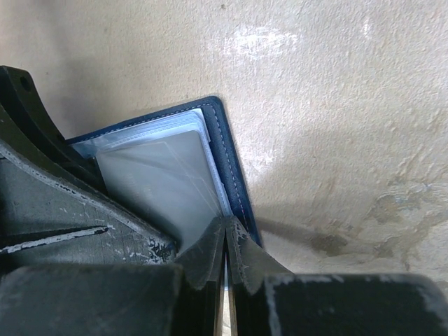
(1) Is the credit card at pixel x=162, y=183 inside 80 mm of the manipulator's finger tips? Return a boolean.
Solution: True
